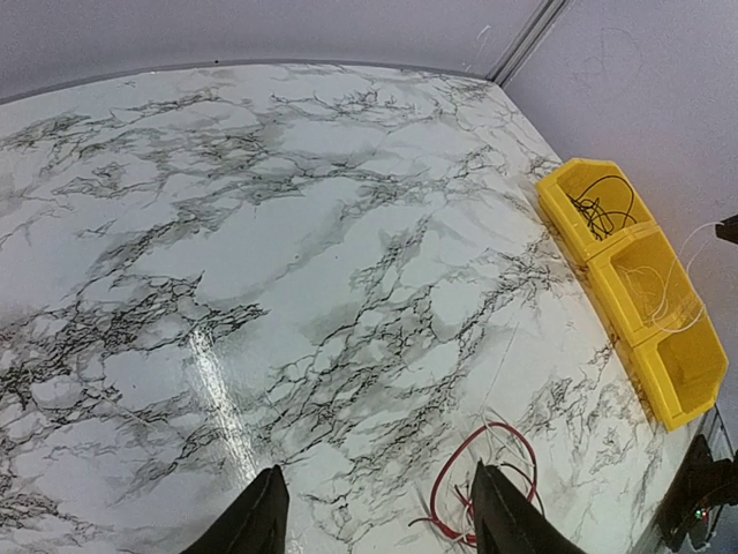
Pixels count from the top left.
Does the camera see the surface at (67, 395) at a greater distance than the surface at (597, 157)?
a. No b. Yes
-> a.
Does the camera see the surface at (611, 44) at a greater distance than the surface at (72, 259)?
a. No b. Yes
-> b.
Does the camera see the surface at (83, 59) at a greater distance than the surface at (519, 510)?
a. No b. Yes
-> b.
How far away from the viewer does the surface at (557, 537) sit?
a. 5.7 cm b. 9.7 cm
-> a.
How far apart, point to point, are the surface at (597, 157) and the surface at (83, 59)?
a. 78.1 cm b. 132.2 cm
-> a.
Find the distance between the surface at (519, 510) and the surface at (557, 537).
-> 1.1 cm
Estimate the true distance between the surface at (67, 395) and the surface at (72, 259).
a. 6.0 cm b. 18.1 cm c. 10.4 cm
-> c.
